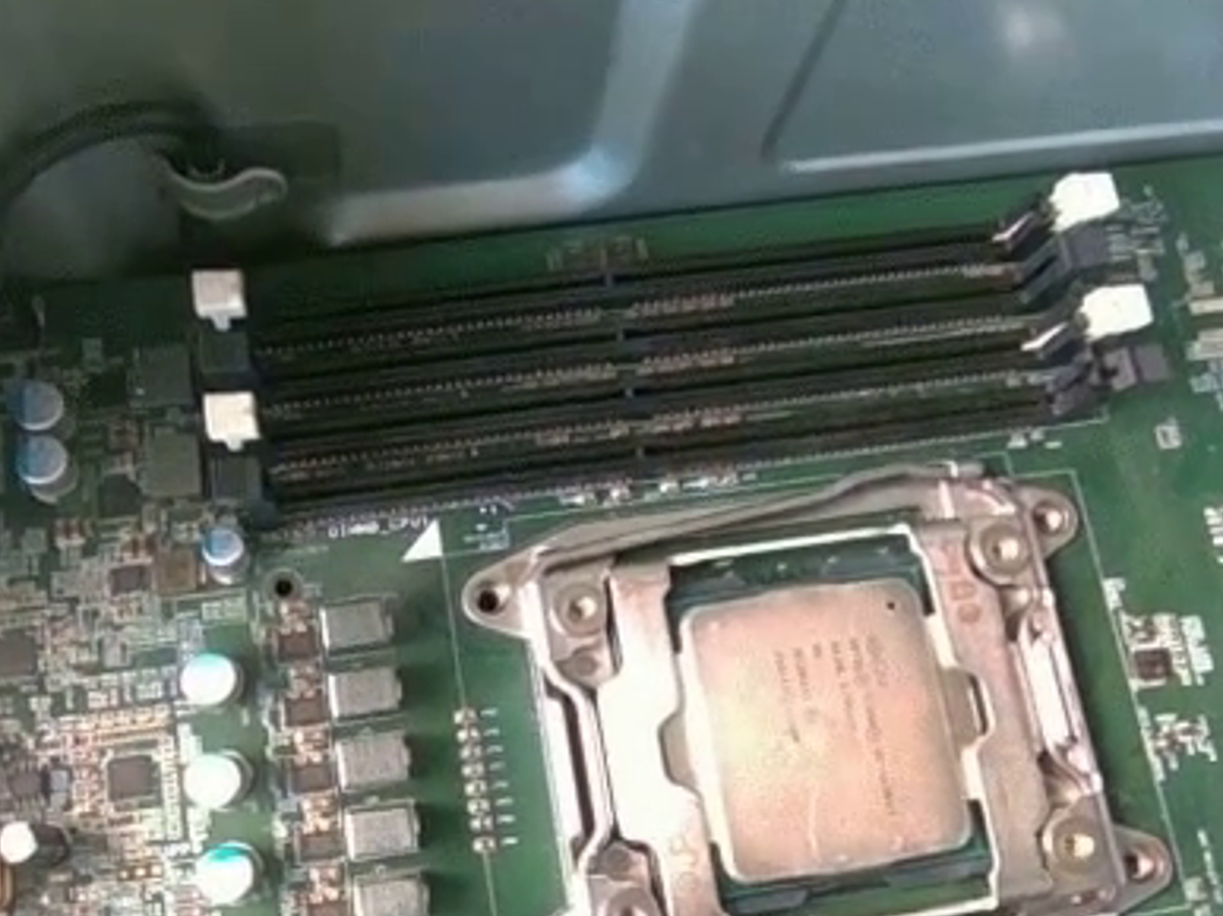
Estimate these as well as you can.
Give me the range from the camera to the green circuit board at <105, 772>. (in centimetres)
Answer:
~19 cm
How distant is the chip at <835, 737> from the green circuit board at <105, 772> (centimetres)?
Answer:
~11 cm
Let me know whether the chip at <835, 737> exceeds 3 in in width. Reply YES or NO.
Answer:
NO
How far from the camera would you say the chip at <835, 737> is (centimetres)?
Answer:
~19 cm
